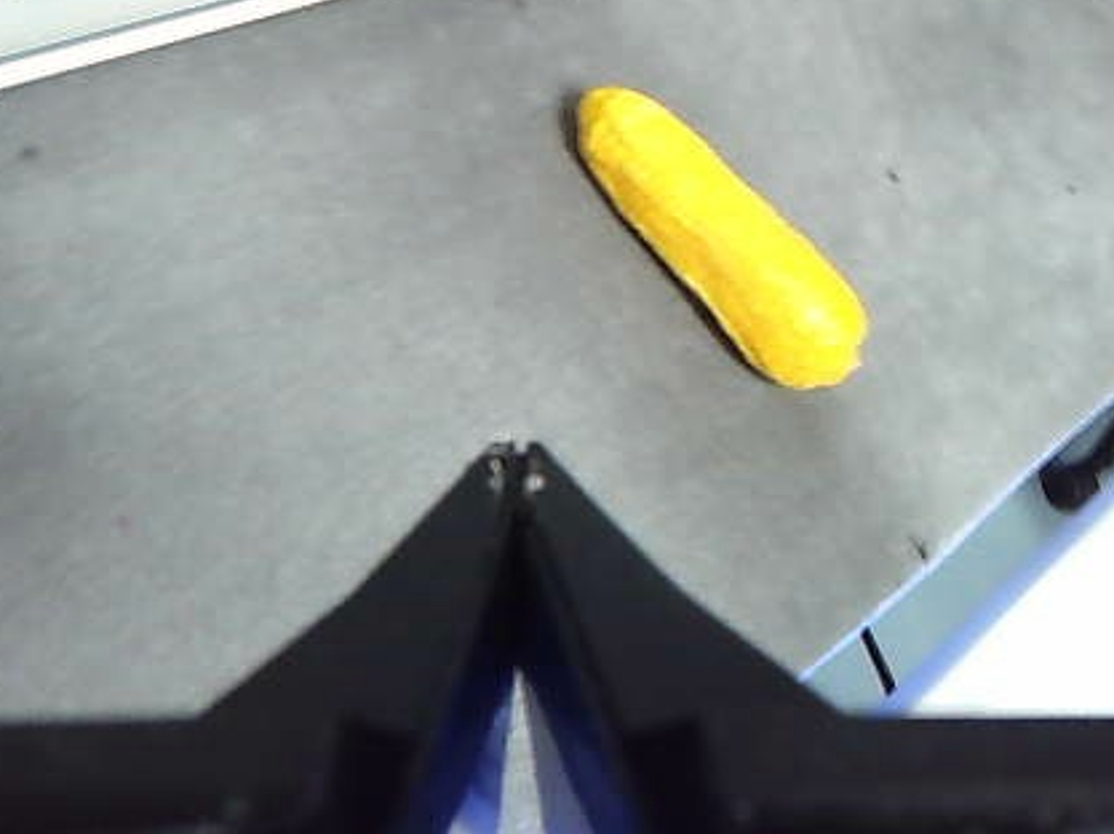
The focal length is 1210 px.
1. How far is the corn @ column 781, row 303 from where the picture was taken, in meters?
That's 0.415 meters.
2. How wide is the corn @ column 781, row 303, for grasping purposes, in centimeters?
About 4.0 centimeters.
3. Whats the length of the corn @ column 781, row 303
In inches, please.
Looks like 5.2 inches.
